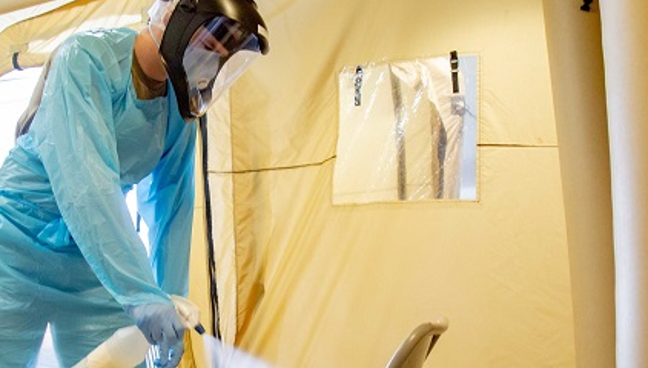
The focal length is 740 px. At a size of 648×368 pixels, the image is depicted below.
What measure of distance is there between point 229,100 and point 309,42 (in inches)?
18.3

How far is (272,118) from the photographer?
3.50 metres

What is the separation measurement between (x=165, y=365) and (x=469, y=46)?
7.47 feet

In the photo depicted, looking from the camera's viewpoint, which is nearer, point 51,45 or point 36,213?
point 36,213

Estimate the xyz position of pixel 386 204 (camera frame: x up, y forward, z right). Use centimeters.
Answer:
(-9, 327, 27)

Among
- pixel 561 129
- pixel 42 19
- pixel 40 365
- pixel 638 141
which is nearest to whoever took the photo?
pixel 638 141

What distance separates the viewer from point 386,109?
3.32 meters

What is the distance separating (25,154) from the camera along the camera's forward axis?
1.53m

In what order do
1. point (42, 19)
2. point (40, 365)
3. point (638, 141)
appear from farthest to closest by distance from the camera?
point (42, 19)
point (40, 365)
point (638, 141)

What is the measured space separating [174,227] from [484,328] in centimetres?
176

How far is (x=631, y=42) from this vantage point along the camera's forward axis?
4.69 ft

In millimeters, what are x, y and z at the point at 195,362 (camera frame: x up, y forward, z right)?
(-874, 3517, -626)

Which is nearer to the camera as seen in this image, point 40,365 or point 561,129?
point 40,365

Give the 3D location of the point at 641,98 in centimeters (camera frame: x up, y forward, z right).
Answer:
(15, 140, 57)

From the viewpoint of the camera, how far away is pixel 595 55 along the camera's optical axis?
257cm

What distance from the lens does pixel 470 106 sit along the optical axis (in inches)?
128

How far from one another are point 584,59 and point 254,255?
1647 mm

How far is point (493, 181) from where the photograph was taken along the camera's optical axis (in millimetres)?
3192

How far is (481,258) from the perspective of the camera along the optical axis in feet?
10.4

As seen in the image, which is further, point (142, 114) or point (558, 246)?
point (558, 246)

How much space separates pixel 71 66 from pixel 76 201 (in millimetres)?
288

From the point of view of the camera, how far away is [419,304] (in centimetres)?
319

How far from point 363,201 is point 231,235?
0.65 m
